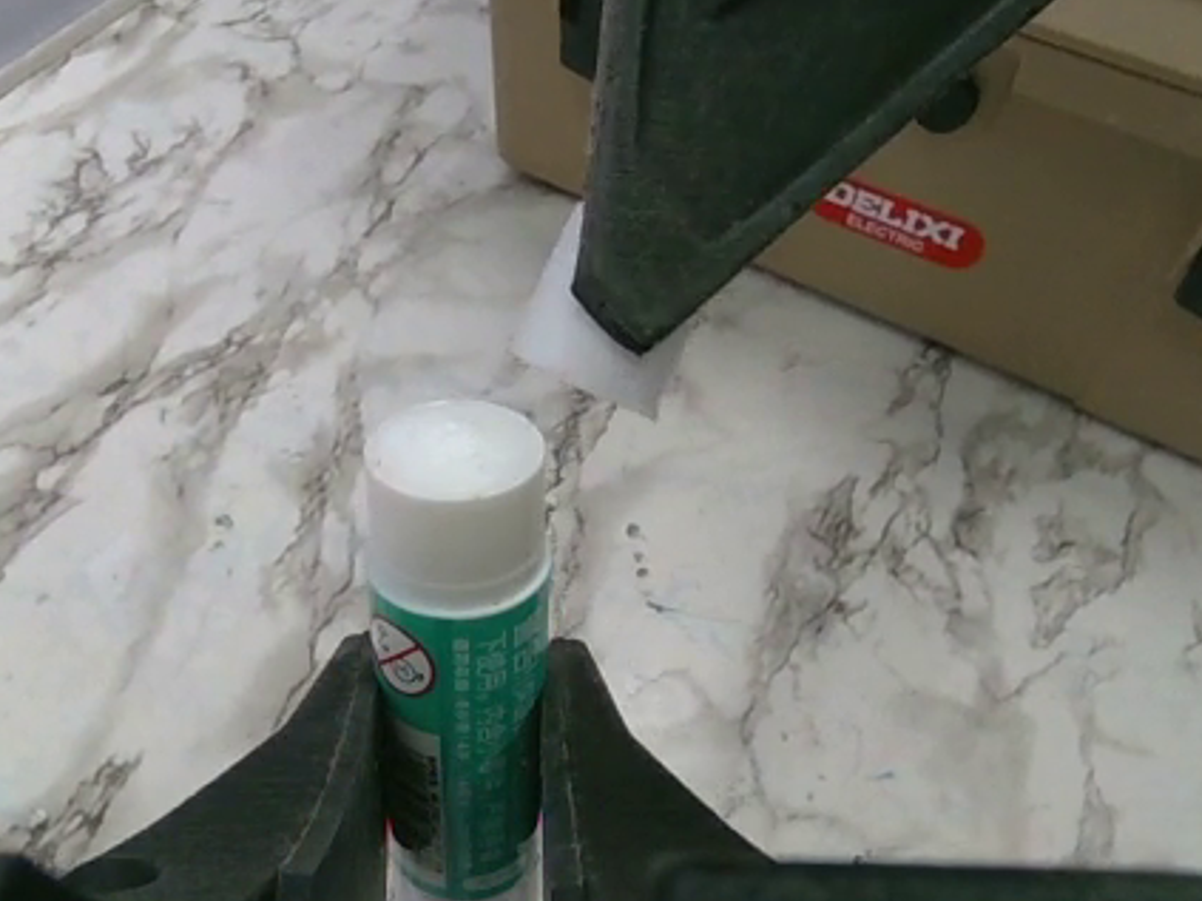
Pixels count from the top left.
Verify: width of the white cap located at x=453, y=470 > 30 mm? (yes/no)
no

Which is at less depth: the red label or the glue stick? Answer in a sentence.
The glue stick is closer to the camera.

